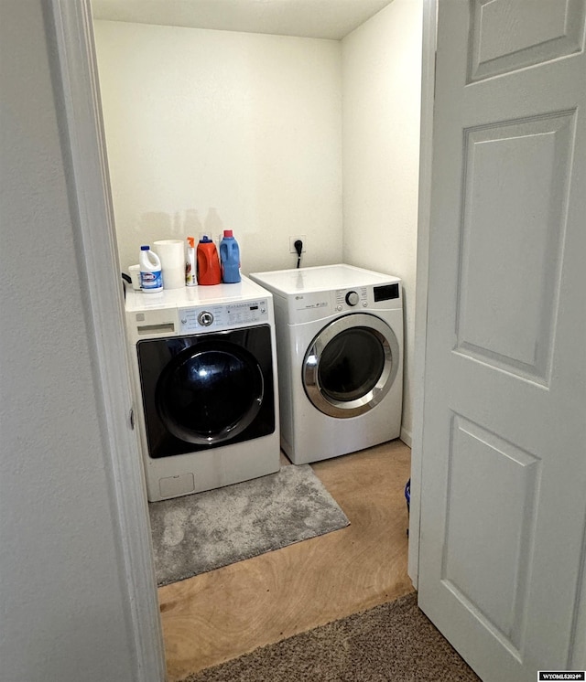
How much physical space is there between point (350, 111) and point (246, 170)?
2.24 ft

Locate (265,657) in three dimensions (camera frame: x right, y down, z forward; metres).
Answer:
(-0.09, 0.98, 1.57)

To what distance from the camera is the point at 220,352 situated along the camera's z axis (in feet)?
7.61

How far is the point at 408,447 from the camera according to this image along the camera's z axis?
2.80 metres

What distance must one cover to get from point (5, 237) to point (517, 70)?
1083 millimetres

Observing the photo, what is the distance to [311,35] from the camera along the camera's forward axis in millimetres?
2797

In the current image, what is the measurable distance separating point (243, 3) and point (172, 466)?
7.14 feet

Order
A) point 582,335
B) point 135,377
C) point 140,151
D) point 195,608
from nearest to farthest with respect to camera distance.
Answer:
point 582,335 → point 195,608 → point 135,377 → point 140,151

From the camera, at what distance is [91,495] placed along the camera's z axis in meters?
1.06

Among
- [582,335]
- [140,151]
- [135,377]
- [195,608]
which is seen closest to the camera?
[582,335]

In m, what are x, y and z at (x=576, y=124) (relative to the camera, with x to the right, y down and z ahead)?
(0.55, -0.42, 0.98)

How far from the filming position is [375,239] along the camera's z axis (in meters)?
2.83

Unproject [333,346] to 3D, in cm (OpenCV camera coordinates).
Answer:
(20, 3, 255)

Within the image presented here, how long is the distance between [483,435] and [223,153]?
216cm

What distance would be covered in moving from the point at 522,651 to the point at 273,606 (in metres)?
0.83

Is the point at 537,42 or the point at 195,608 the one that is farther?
the point at 195,608

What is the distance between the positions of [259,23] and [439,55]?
163 centimetres

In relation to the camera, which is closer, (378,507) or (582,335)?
(582,335)

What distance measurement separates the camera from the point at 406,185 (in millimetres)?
2475

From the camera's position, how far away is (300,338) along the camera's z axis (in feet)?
7.98

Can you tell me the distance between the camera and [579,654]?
1.12m

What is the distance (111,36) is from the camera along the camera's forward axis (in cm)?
252

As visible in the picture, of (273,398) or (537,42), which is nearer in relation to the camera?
(537,42)
